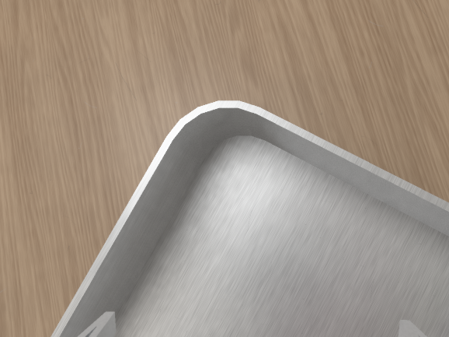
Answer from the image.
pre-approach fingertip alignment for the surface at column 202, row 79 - 46 mm left, then 87 mm up
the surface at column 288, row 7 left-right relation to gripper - right
